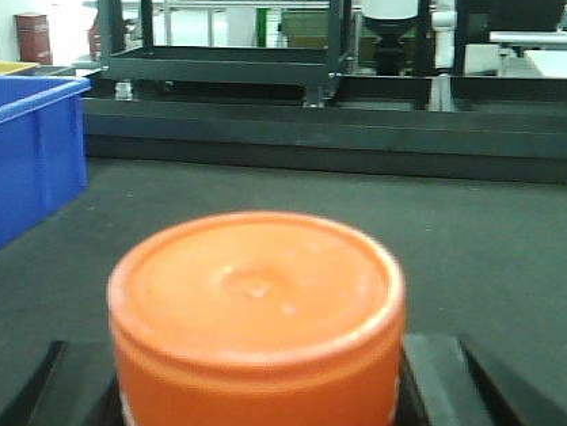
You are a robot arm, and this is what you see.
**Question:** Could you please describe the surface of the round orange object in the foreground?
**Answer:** It looks smooth and plain, with a small shiny highlight on its top.

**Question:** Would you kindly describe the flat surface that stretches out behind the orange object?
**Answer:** It is a dark, flat surface with a few small light specks on it.

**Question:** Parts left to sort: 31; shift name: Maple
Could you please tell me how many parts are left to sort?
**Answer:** There are 31 parts left to sort.

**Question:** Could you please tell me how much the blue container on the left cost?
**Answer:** I'm sorry, but I can't tell its price from the photo.

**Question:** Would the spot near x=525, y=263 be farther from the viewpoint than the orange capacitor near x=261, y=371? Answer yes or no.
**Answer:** Yes.

